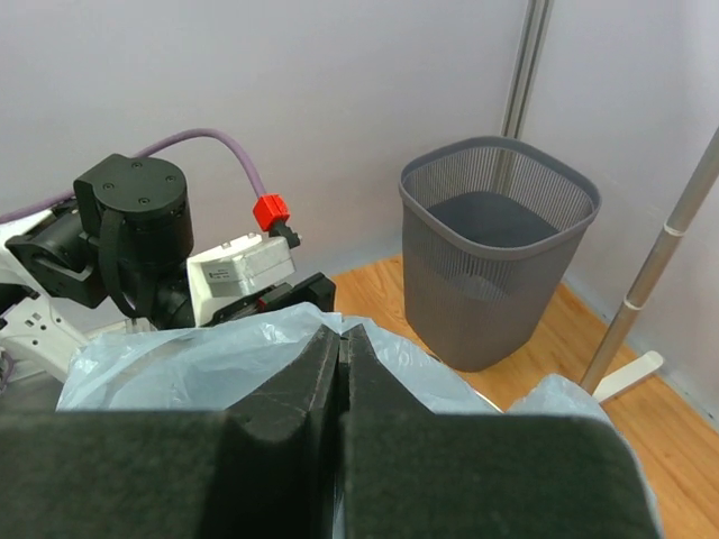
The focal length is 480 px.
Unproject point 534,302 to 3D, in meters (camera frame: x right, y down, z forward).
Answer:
(0.262, 0.050, 0.721)

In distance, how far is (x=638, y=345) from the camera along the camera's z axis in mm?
853

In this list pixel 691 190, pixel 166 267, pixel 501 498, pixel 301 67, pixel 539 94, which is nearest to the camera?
pixel 501 498

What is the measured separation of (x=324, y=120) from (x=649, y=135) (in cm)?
50.3

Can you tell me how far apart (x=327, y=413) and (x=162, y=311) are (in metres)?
0.296

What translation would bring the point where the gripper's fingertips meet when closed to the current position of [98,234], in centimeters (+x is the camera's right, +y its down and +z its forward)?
(-17.6, -4.3, 18.5)

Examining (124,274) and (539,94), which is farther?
(539,94)

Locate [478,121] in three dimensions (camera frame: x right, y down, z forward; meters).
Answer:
(0.232, -0.288, 0.937)

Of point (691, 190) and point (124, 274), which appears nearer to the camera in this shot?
point (124, 274)

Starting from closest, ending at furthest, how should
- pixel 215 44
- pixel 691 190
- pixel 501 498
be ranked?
pixel 501 498 → pixel 691 190 → pixel 215 44

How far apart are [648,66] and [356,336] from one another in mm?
756

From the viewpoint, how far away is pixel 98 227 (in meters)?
0.329

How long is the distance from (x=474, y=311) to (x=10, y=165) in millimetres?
671

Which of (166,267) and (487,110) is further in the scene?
(487,110)

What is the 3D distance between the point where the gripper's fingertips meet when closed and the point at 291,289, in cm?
19.8

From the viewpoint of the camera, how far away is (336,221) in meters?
0.955

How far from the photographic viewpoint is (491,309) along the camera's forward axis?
27.10 inches

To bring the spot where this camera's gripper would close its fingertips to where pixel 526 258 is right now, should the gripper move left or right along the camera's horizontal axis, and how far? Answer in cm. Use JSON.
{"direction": "right", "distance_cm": 21.7}

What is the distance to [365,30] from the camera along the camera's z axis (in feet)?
2.392

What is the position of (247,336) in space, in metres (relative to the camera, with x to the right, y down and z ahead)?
(-0.039, 0.023, 0.170)

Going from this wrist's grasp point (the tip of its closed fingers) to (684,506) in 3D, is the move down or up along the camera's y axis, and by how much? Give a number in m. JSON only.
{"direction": "down", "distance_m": 0.307}

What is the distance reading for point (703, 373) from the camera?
0.752 metres

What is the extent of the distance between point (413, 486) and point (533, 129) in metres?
1.003

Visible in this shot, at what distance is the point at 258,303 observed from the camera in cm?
32.0

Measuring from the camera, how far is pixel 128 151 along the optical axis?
701 mm

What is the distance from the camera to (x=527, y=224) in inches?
31.91

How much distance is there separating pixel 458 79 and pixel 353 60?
0.700ft
